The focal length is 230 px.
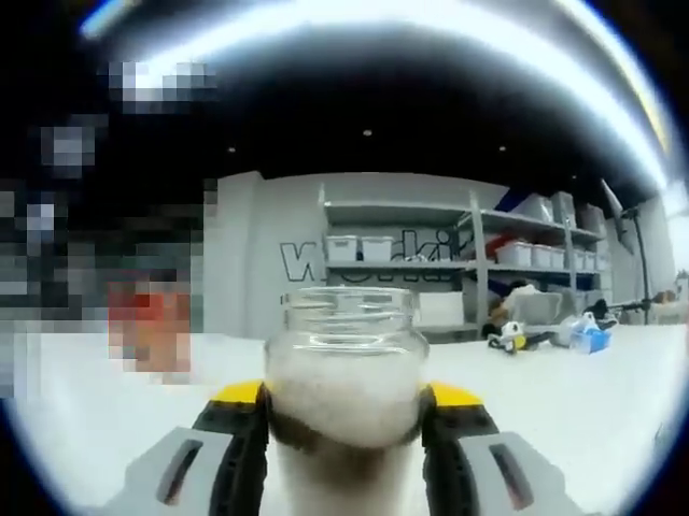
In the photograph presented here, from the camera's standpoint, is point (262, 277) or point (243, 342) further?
point (262, 277)

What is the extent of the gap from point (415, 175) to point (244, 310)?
8.833 ft

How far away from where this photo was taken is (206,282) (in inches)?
95.21

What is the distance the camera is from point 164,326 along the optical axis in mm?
332

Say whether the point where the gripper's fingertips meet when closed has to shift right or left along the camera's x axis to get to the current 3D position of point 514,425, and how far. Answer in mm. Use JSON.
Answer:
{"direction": "right", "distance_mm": 202}

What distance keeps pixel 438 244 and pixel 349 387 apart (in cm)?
271.1

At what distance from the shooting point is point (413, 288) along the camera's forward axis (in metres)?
2.480

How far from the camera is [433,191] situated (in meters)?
2.586

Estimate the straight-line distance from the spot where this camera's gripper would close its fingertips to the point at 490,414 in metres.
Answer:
0.259

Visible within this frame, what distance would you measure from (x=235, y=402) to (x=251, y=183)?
118.50 inches

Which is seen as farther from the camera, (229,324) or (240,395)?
(229,324)

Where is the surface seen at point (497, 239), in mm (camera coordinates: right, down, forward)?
(1946, -497, 2420)

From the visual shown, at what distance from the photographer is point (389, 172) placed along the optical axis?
2.673 metres

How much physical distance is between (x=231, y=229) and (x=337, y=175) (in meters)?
1.485

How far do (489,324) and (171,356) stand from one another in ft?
7.097

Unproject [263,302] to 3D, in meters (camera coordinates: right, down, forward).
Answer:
(-0.998, 0.299, 2.606)

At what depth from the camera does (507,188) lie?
100.75 inches

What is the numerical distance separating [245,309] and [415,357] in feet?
8.956

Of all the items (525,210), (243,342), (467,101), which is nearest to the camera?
(243,342)

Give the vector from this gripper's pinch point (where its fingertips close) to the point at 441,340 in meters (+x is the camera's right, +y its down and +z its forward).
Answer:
(0.939, 0.566, 1.933)

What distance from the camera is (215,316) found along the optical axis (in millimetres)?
2367

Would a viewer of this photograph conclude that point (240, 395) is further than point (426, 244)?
No

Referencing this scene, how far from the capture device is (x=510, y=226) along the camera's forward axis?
2078 mm

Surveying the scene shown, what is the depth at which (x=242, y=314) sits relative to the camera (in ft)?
7.998

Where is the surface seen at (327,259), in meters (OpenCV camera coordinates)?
(-0.164, -0.163, 2.030)

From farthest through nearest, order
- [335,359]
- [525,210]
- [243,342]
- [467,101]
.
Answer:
[525,210] > [467,101] > [243,342] > [335,359]

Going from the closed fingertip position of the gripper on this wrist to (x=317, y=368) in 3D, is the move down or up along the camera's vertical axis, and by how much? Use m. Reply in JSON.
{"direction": "up", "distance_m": 0.023}
